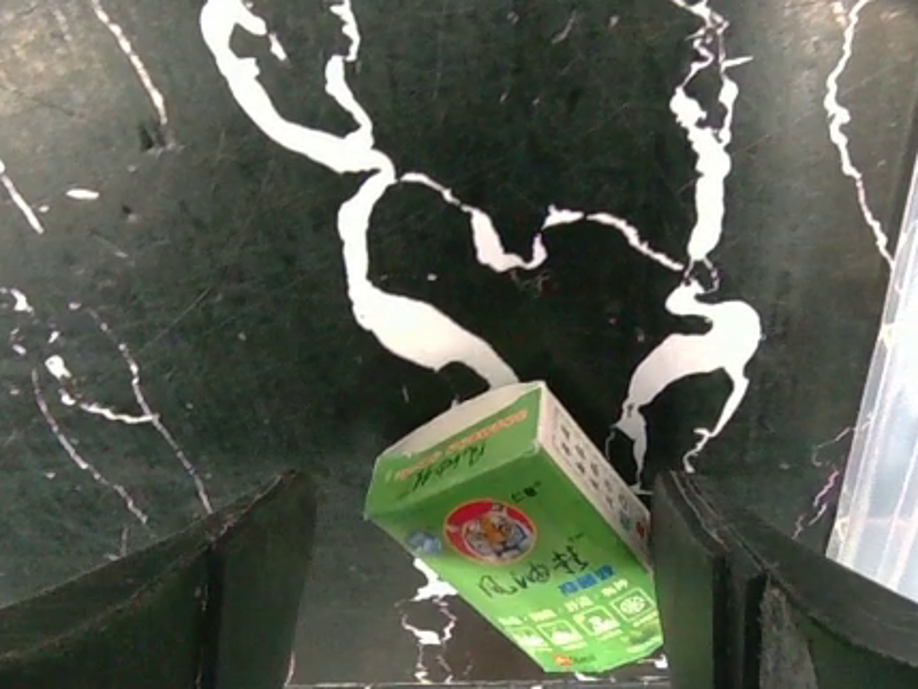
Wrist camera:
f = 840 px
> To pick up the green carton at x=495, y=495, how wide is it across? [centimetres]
About 3.4 cm across.
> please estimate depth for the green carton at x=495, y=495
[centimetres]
It's about 13.0 cm away.
